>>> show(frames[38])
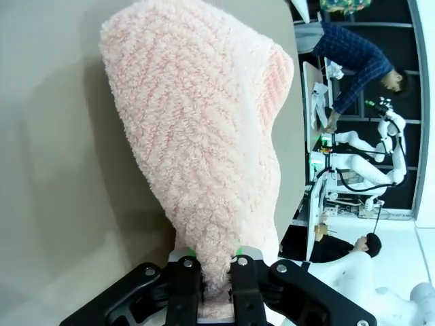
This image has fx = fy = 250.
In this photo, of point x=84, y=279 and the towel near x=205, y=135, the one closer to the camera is the towel near x=205, y=135.
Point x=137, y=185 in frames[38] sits 16.7 centimetres from the camera.
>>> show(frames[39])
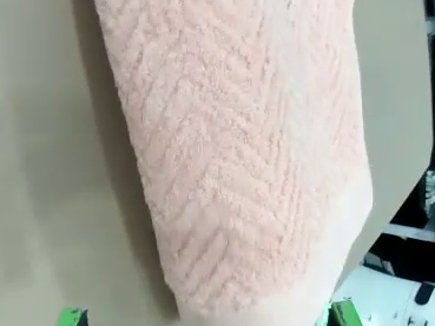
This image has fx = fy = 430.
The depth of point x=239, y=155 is 17.4 centimetres.
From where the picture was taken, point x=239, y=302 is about 18.1 centimetres away.
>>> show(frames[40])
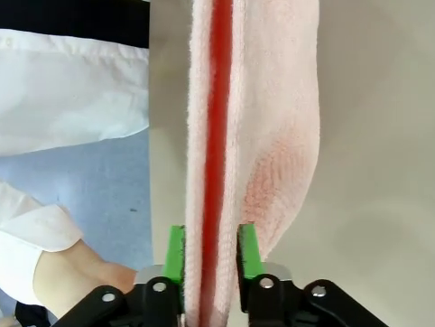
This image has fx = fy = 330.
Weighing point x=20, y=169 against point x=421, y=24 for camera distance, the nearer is point x=421, y=24.
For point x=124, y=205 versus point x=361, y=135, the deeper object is point x=124, y=205.
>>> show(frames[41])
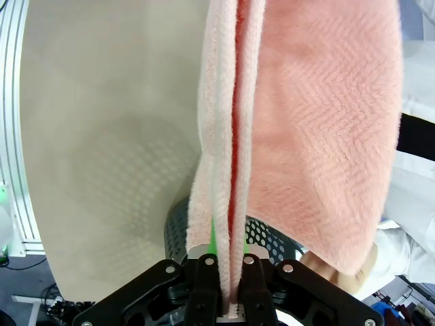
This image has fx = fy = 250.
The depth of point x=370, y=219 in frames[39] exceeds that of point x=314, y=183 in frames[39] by 26.8 centimetres.
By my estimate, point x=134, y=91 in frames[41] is 44.2 centimetres from the camera.
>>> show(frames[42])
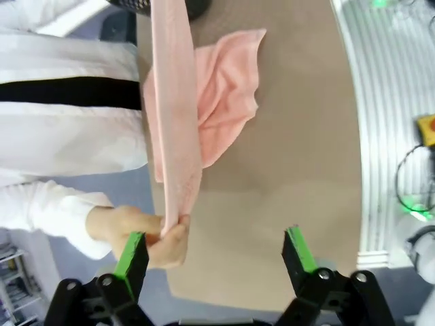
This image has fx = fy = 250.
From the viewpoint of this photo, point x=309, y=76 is 53.5 centimetres away.
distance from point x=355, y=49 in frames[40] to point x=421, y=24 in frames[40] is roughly 11.6 centimetres
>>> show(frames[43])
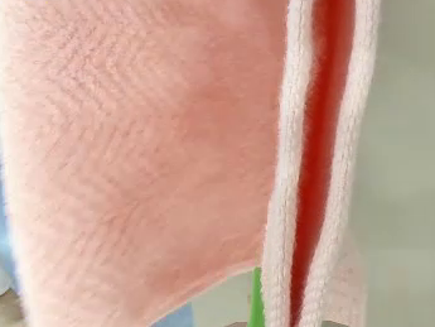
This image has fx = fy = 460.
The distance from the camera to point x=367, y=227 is 50.8 centimetres.
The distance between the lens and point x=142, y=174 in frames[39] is 17.6 centimetres.
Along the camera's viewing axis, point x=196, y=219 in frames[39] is 17.1 centimetres out.
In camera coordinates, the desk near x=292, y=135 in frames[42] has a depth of 57.2 centimetres.
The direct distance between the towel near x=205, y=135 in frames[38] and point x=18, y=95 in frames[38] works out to 9.6 centimetres.
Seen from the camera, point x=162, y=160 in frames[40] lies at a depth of 59.8 centimetres.
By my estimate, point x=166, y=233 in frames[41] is 51.4 centimetres from the camera.
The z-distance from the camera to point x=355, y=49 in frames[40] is 44.0 centimetres.
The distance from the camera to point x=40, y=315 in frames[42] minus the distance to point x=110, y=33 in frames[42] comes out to 222.3 centimetres.
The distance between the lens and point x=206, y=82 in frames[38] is 9.9 centimetres.
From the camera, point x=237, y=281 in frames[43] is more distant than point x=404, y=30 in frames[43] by 16.1 centimetres.
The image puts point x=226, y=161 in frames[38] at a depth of 10.6 centimetres.
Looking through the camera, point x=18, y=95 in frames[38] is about 8.9 centimetres away.
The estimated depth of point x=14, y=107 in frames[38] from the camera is 8.8 centimetres.
